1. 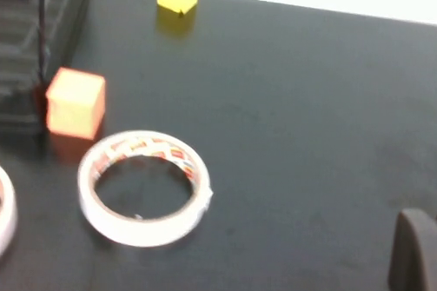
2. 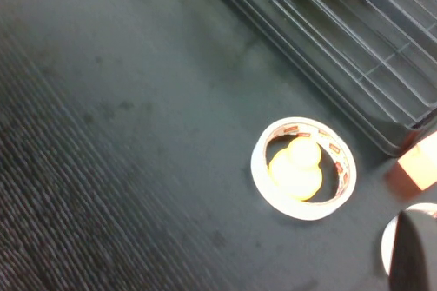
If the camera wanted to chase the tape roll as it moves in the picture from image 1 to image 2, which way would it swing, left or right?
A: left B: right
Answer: B: right
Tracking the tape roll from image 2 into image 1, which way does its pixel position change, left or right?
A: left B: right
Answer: A: left
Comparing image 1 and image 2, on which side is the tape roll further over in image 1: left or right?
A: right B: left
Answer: B: left
